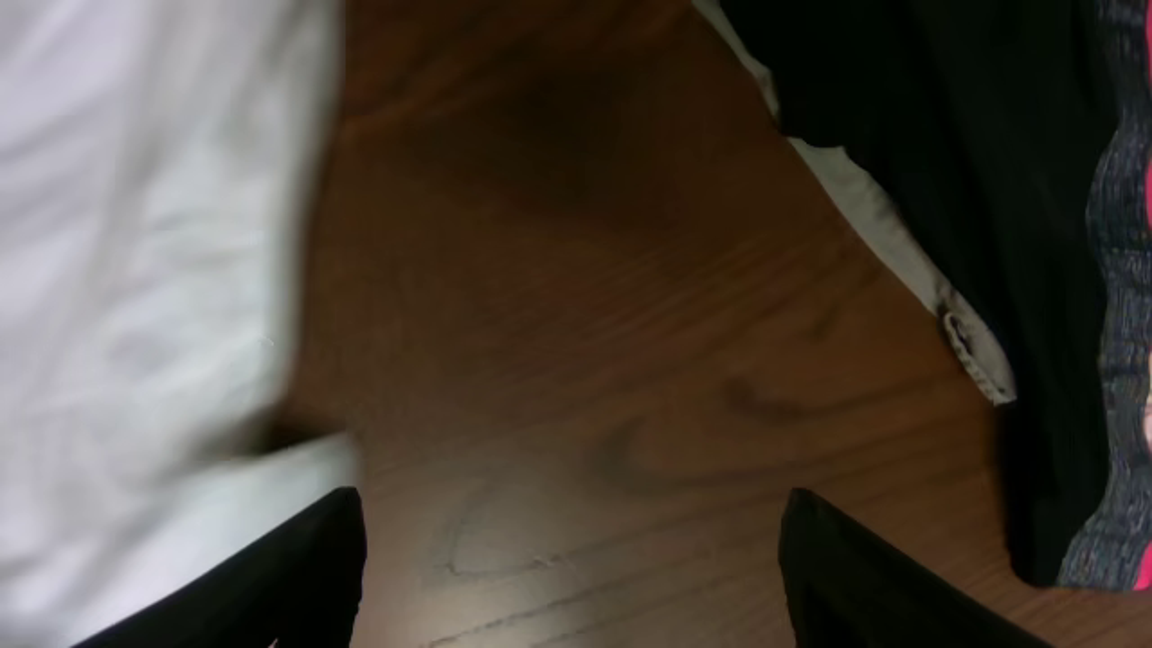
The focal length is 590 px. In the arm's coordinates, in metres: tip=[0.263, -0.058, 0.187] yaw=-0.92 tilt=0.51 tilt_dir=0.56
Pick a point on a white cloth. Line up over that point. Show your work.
White cloth: pixel (166, 92)
Spot straight below the gripper: (550, 424)
Offset right in the image ≈ -0.193 m
Offset up in the image ≈ 0.162 m
Image right, in the arm's axes = (cos(yaw), sin(yaw)) = (cos(-0.92), sin(-0.92)) = (0.606, -0.796)
Image up, in the arm's axes = (-sin(yaw), cos(yaw)) = (0.796, 0.606)
Move = offset right × image right + offset up × image up = -0.193 × (0.606, -0.796) + 0.162 × (0.796, 0.606) = (0.012, 0.252) m
New position = tip + move = (0.263, -0.058) + (0.012, 0.252) = (0.275, 0.194) m
Distance to move = √(0.012² + 0.252²) = 0.252 m
Lined up to begin with (within 0.02 m)? 0.252 ≥ 0.02, so no
